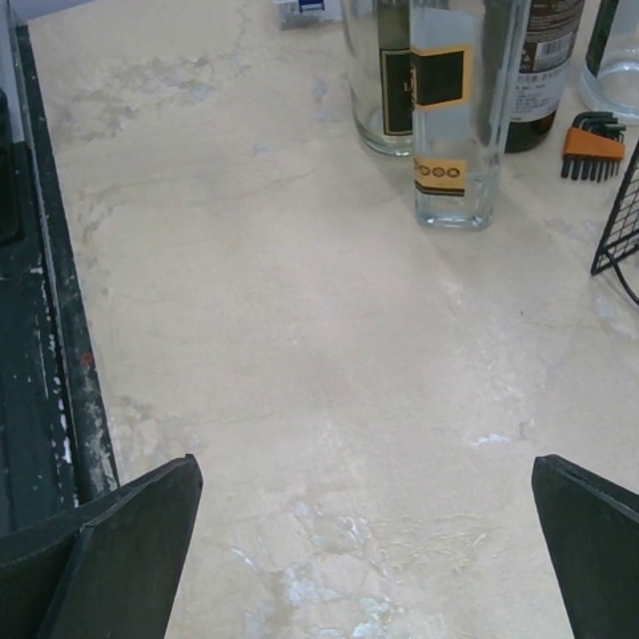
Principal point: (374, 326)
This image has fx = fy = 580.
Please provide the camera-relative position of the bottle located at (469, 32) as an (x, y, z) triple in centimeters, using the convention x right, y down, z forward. (5.3, -16.6, 32.4)
